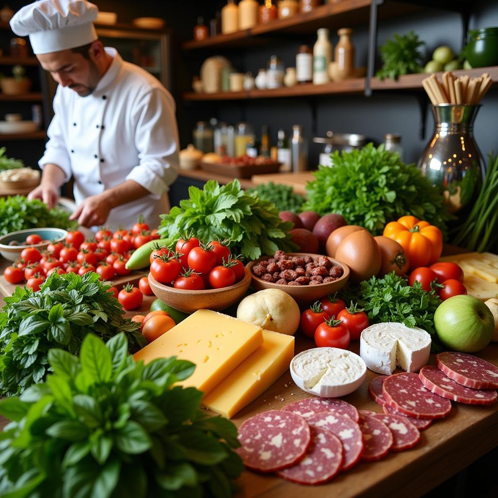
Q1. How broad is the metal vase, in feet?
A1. 0.4

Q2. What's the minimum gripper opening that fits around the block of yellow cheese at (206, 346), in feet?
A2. 0.4

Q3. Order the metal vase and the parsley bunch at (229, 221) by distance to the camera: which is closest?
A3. parsley bunch

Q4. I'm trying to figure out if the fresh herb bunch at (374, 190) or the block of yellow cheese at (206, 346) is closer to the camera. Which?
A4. block of yellow cheese

